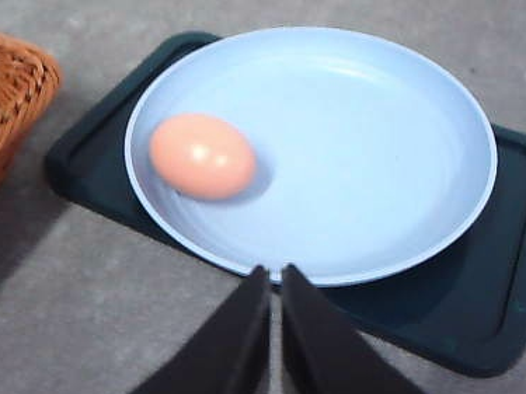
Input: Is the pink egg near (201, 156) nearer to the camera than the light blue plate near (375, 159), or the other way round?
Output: the pink egg
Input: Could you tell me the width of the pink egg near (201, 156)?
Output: around 0.056 m
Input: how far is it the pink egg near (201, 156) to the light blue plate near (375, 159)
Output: around 0.106 m
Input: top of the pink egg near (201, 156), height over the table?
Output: around 0.048 m
